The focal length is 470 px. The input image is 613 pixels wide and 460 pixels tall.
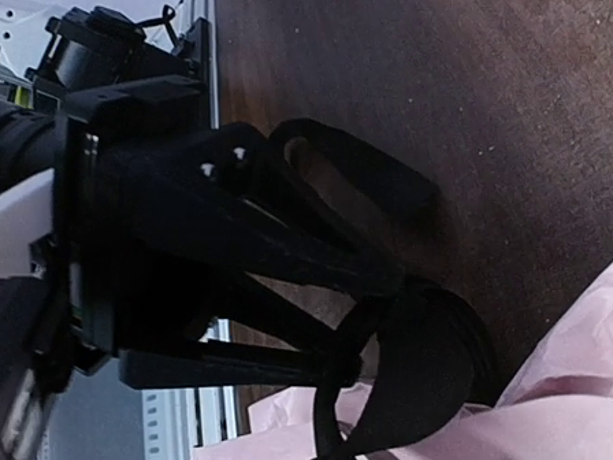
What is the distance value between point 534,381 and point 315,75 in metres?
0.250

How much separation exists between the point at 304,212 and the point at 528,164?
0.103 meters

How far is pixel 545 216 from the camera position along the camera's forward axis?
17.0 cm

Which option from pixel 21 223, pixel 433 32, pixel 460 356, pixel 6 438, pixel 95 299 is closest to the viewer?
pixel 6 438

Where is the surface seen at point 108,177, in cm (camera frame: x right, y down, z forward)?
(-5.2, -1.4, 11.4)

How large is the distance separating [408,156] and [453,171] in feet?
0.095

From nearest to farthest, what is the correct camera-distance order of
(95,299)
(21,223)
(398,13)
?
(21,223)
(95,299)
(398,13)

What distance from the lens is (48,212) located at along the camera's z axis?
0.395 feet

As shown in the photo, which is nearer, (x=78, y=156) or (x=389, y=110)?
(x=78, y=156)

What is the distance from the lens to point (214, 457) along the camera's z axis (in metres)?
0.171

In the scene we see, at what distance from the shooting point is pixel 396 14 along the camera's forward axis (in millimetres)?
262

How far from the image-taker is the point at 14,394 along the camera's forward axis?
0.074 metres

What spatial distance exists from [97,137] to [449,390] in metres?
0.127

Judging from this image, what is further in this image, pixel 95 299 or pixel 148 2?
pixel 148 2

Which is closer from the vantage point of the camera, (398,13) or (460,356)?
(460,356)

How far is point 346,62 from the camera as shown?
283 millimetres

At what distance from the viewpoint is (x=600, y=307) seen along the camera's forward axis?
0.100 m

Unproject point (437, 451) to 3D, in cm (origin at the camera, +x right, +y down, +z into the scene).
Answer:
(3.6, 5.9, 11.1)

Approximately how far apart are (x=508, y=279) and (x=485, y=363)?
0.117 ft

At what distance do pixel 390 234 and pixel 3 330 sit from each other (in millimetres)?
181

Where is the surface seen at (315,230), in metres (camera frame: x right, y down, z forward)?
(0.003, 0.000, 0.146)

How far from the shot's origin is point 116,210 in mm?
116

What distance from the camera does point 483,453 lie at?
0.100 m
